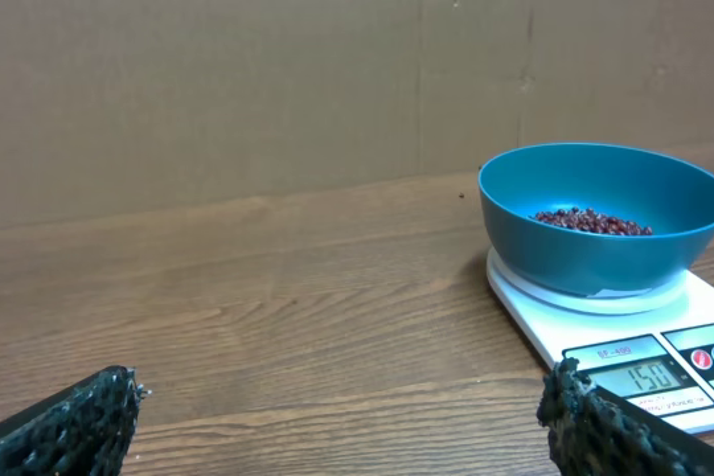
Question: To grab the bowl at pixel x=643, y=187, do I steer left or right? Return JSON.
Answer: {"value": "right"}

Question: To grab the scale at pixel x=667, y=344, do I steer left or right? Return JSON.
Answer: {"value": "right"}

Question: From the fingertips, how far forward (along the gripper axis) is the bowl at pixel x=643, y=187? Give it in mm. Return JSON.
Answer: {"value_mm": 276}

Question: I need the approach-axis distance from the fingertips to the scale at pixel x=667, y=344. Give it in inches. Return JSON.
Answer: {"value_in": 6}

